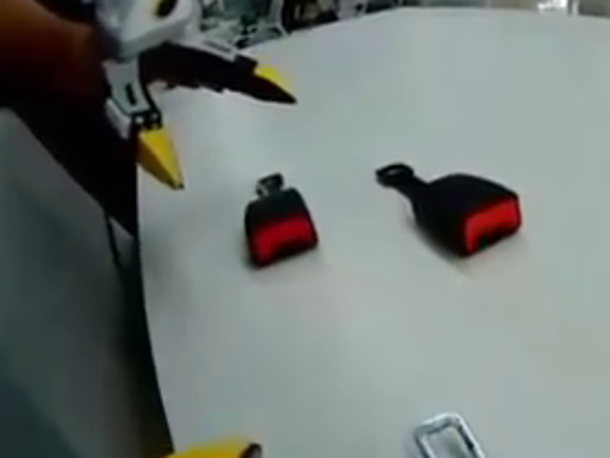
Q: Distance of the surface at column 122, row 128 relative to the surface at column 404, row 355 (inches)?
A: 10.3 in
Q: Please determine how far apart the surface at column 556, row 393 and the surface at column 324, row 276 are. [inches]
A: 6.6 in
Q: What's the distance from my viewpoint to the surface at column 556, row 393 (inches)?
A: 6.9 in
